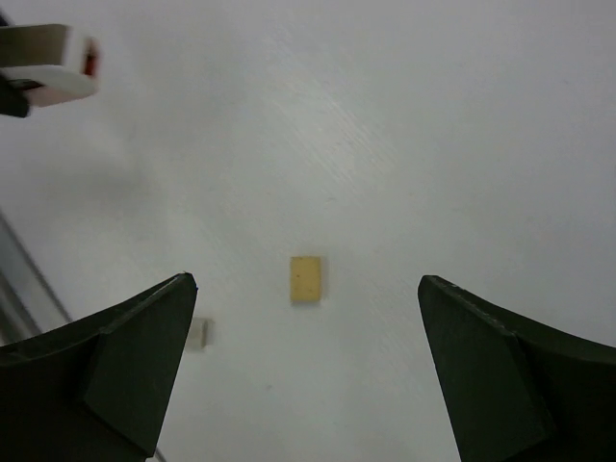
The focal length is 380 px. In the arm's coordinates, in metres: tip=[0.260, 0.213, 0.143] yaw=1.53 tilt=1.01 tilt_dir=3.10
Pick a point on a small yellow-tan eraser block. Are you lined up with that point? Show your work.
Small yellow-tan eraser block: pixel (304, 267)
Spot straight below the gripper: (309, 286)
Gap right in the picture: about -0.004 m
Gap up in the picture: about 0.014 m
Picture right, in the arm's axes = (cos(yaw), sin(yaw)) = (cos(1.53), sin(1.53)) = (0.041, 0.999)
Picture up, in the arm's axes = (-sin(yaw), cos(yaw)) = (-0.999, 0.041)
Move = gap right * picture right + gap up * picture up = -0.004 * (0.041, 0.999) + 0.014 * (-0.999, 0.041) = (-0.014, -0.003) m
New position = tip + move = (0.260, 0.213) + (-0.014, -0.003) = (0.246, 0.210) m
Length of the move = sqrt((-0.014)^2 + (-0.003)^2) = 0.014 m
Lined up (within 0.02 m)? 0.014 < 0.02, so yes
